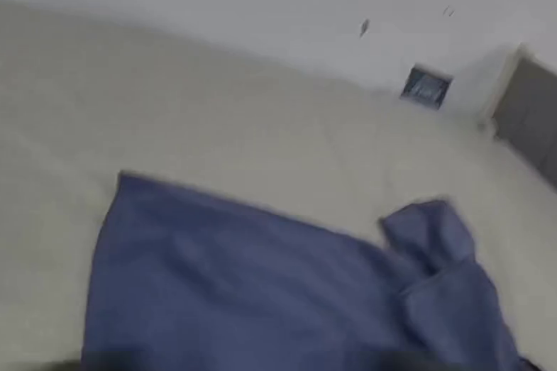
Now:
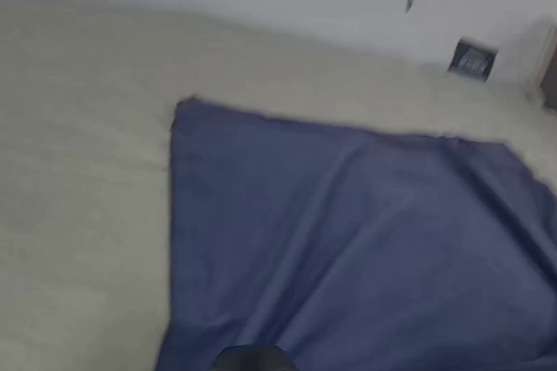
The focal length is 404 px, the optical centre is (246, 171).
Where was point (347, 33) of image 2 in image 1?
[299, 55]
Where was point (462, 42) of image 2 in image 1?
[417, 69]
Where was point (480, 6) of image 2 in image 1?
[436, 34]
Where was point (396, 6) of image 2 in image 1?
[350, 30]
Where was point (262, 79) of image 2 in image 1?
[196, 96]
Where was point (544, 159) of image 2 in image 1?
[484, 189]
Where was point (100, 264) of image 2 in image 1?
out of view
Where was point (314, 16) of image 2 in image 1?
[267, 36]
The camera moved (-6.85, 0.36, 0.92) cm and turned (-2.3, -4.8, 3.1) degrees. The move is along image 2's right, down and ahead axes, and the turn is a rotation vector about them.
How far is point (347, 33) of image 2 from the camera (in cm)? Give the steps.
Same point in image 1: (299, 55)
Lens distortion: too large to triangulate
Estimated depth ≈ 117.6 cm
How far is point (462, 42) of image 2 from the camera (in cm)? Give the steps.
Same point in image 1: (417, 69)
Lens distortion: too large to triangulate
Estimated depth ≈ 119.9 cm
